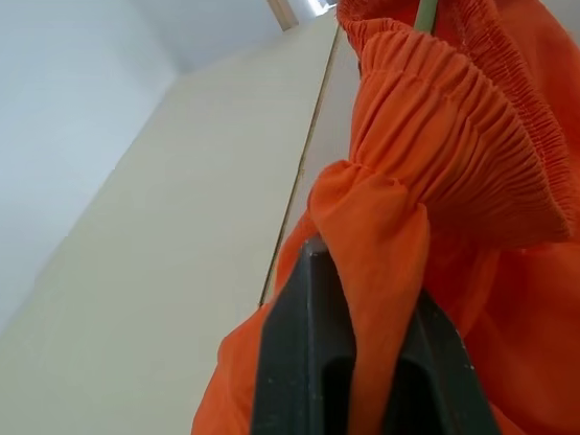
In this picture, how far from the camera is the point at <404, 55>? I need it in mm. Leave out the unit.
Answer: 77
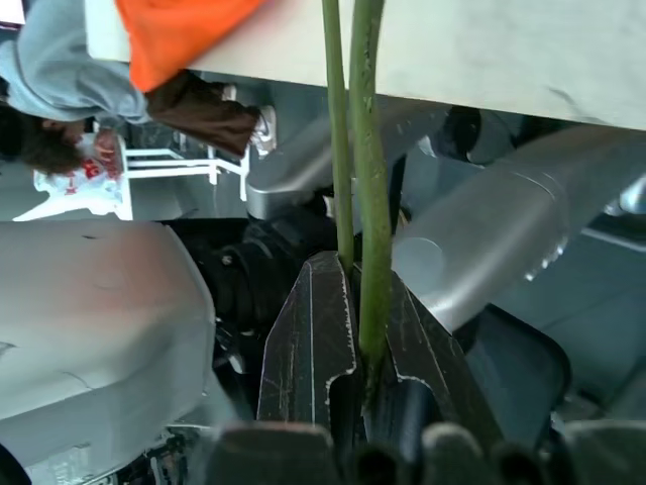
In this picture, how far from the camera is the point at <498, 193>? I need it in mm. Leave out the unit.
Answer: 376
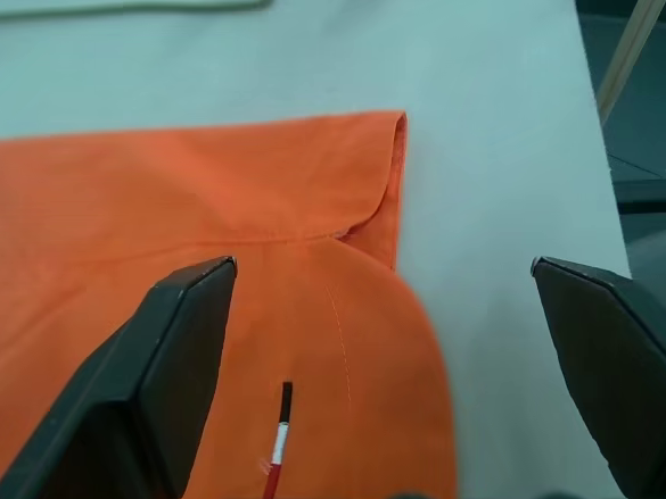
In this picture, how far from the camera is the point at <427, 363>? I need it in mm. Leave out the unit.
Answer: 123
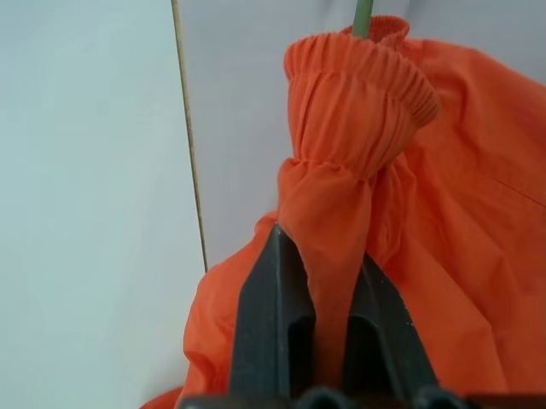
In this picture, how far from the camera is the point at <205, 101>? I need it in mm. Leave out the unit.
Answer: 350
